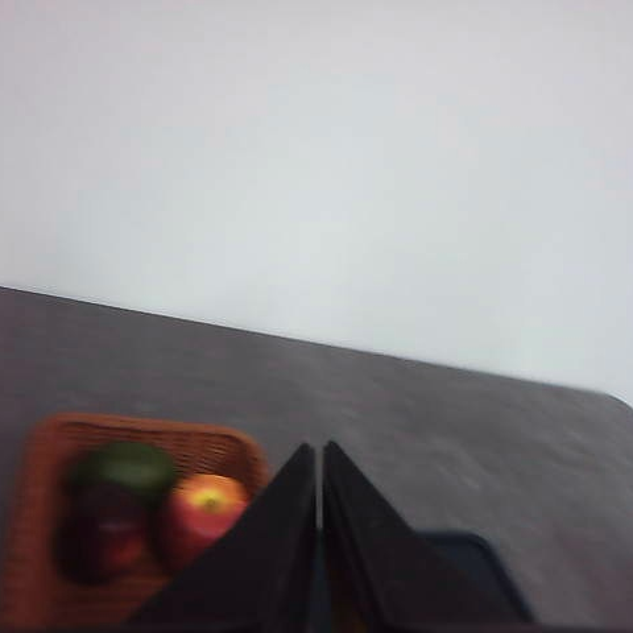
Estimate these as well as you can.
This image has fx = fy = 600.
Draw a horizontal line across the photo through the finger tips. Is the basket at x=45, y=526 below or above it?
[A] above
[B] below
B
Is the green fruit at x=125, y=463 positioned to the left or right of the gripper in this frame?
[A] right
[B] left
B
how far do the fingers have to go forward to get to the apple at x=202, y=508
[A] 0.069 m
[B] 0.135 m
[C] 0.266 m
C
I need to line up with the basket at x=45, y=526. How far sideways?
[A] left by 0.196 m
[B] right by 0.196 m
A
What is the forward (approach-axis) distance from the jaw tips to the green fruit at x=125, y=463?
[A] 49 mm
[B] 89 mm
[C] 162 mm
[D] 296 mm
D
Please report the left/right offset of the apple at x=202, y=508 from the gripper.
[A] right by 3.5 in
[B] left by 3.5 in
B
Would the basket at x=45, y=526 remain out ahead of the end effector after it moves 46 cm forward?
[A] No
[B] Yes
A
